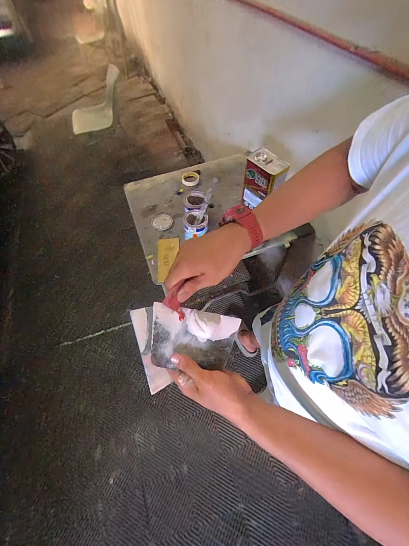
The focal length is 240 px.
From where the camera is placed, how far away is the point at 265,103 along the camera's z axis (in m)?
1.02

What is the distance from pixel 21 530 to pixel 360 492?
1.50 m

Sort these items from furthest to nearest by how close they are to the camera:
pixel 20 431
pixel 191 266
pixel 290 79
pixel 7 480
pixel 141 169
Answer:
1. pixel 141 169
2. pixel 20 431
3. pixel 7 480
4. pixel 290 79
5. pixel 191 266

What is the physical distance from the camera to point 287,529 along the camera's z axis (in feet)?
3.57

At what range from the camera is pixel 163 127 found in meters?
2.53

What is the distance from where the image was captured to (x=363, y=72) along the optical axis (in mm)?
667

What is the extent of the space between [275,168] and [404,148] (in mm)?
751

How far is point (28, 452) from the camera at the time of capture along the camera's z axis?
3.852ft

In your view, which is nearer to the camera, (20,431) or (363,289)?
(363,289)

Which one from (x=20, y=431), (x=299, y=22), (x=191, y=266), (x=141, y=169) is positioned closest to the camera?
(x=191, y=266)

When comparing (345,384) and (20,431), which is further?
(20,431)

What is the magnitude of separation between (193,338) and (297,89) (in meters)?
1.12

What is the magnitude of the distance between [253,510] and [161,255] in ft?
4.04

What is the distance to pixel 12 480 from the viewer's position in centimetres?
109.5

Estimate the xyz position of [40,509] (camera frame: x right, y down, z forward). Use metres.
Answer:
(-0.752, 1.083, 1.090)

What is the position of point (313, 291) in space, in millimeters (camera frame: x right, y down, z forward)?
(161, 27, 349)

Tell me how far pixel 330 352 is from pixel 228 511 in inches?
49.17

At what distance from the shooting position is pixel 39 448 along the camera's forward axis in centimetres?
121.1

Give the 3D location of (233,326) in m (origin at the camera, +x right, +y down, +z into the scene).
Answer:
(0.047, 0.085, 0.384)

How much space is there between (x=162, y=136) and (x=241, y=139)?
1339 millimetres

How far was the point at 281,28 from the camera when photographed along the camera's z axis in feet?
2.78

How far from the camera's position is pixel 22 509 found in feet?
3.48

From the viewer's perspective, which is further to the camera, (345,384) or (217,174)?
(217,174)
